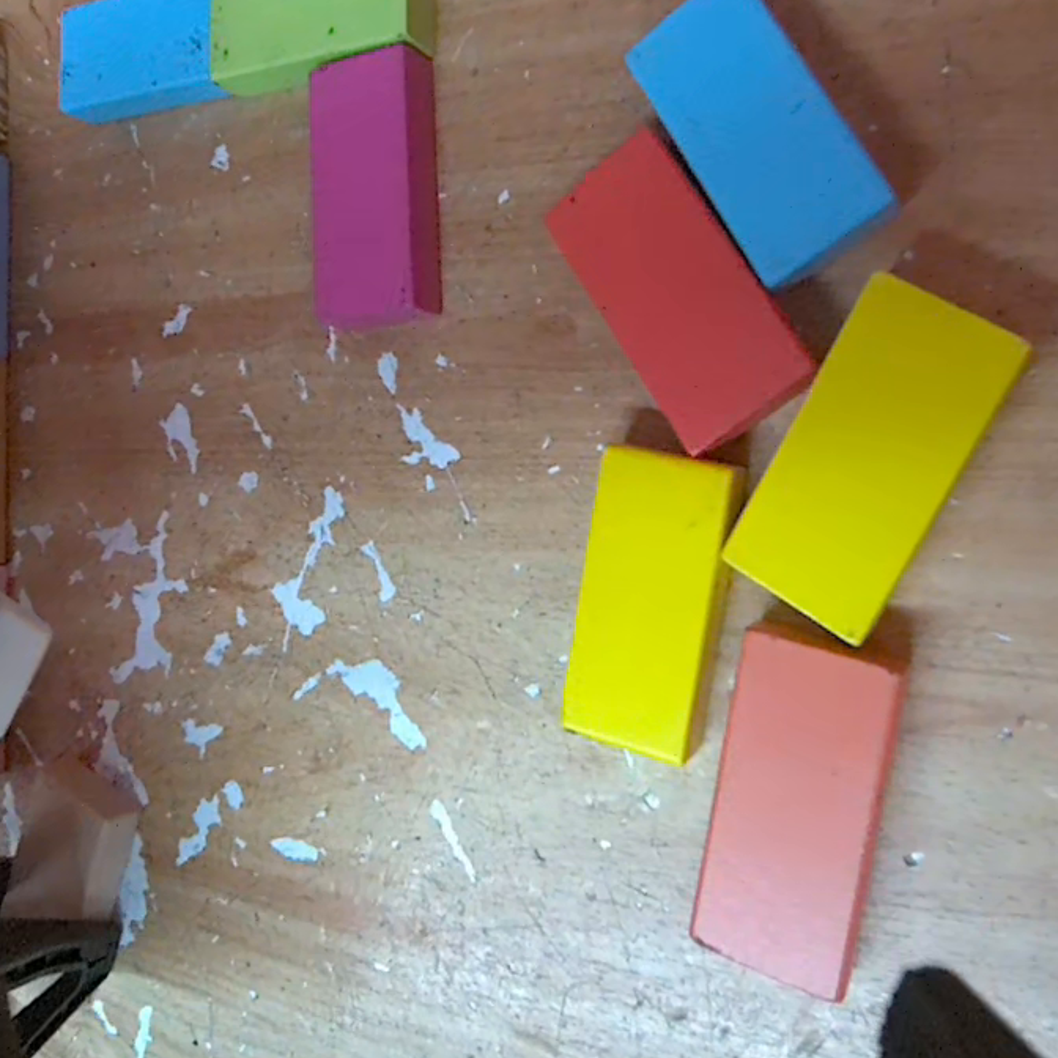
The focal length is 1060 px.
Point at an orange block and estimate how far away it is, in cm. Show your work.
Pixel: (816, 710)
Opposite edges: (765, 974), (828, 646)
Size in pixels = √((828 - 765)² + (974 - 646)²) = 334 px
Real size ≈ 6.1 cm
Depth = focal length × real size / size in pixels = 1060 × 6.1 / 334 = 19.4 cm
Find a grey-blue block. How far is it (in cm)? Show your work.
Pixel: (762, 140)
Opposite edges: (674, 11), (837, 250)
Size in pixels = √((837 - 674)² + (250 - 11)²) = 289 px
Real size ≈ 5.9 cm
Depth = focal length × real size / size in pixels = 1060 × 5.9 / 289 = 21.6 cm
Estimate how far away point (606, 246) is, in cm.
22.8
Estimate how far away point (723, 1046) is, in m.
0.223
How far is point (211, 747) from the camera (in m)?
0.291
